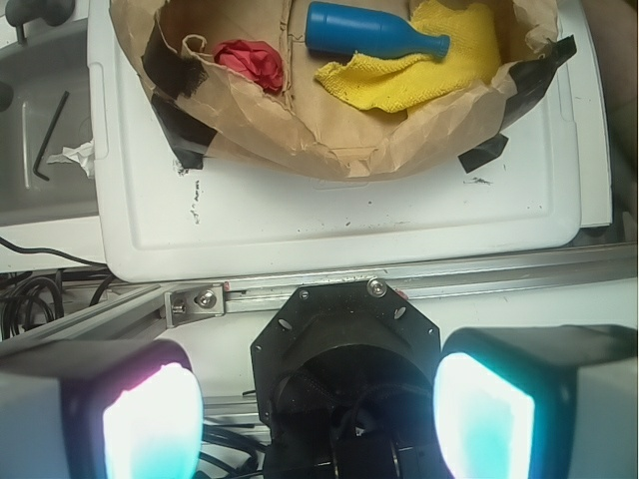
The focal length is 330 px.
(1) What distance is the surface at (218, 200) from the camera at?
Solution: approx. 251 mm
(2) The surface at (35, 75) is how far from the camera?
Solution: approx. 302 mm
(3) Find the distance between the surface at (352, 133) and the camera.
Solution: approx. 260 mm
